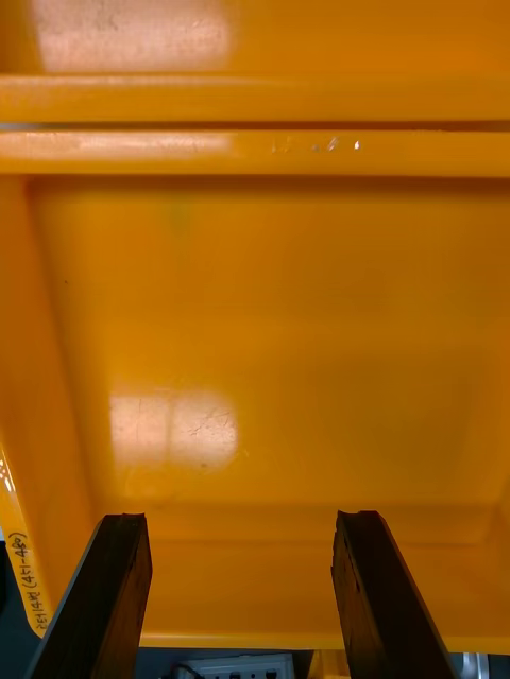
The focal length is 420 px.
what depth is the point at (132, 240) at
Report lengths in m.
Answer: It's roughly 0.23 m from the lens.
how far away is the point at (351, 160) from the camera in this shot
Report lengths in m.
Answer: Close to 0.15 m.
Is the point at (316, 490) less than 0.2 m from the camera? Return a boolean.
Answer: False
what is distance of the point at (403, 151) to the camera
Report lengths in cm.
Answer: 15 cm from the camera.
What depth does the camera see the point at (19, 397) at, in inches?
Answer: Close to 9 in.
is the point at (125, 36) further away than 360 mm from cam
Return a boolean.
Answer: False
